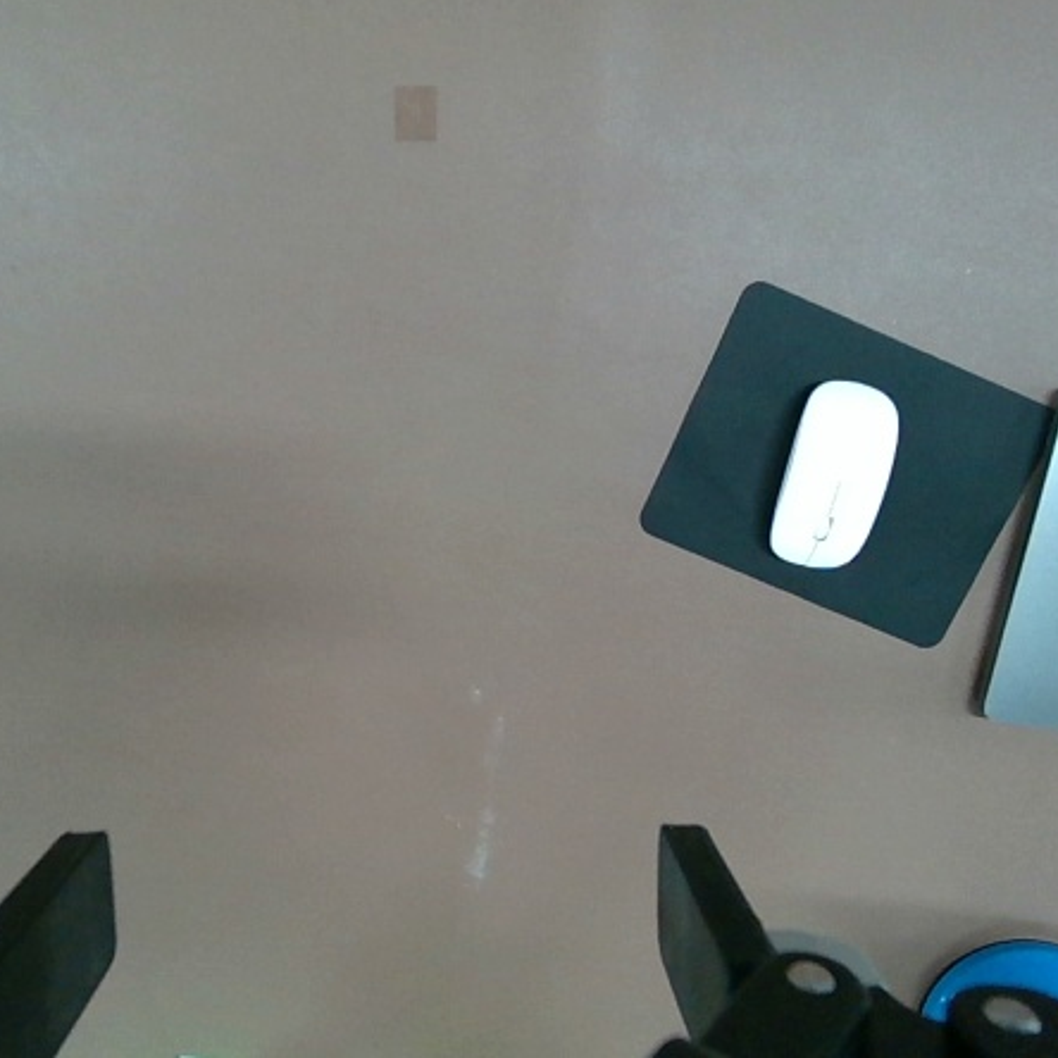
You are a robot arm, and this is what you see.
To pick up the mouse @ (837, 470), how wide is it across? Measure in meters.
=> about 0.060 metres
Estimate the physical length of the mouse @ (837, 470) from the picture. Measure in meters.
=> about 0.111 metres
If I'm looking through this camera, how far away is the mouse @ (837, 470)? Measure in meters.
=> about 0.530 metres
